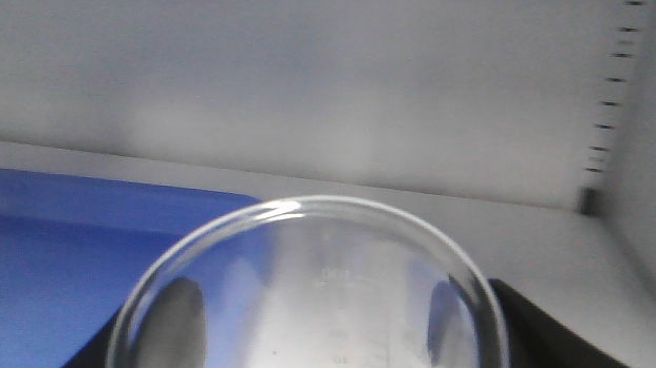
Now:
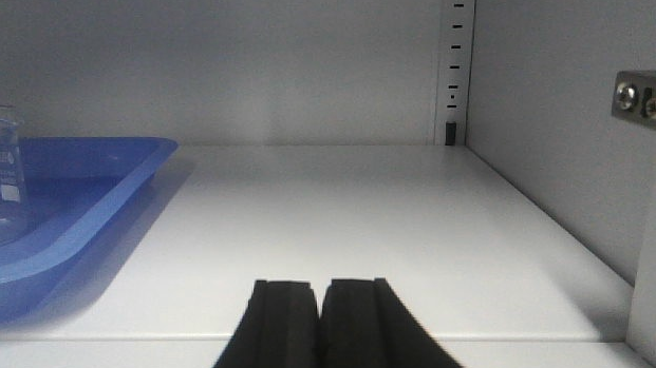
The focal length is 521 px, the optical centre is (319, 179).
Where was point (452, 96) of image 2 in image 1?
[596, 159]
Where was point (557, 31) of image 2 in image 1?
out of view
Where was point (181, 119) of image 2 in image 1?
[276, 146]
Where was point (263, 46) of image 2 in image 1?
[376, 79]
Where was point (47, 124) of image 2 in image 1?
[139, 135]
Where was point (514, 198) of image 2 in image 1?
out of view
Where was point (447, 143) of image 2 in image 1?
[576, 211]
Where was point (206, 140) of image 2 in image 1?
[300, 170]
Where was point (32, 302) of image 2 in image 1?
out of view
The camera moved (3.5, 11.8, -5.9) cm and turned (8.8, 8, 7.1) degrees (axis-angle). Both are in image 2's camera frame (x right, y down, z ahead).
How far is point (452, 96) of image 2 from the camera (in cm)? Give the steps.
In image 1: (596, 159)
Lens distortion: small
Without the rotation = (596, 159) rotated by (-8.8, -8, -7.1) degrees = (509, 210)
Shift in y = 210 - 96 = 114 px
Pixels from centre = 210 - 179 = 31 px
Depth = (focal length × move down - pixels from centre × move ahead) / shift = (521 × 11.8 - 31 × (-5.9)) / 114 = (6147.8 - (-182.9)) / 114 = 6330.7 / 114 = 55.5 cm
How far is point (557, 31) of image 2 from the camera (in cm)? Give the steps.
In image 1: out of view, so can't triangulate
Depth by eye ≈ 35.3 cm
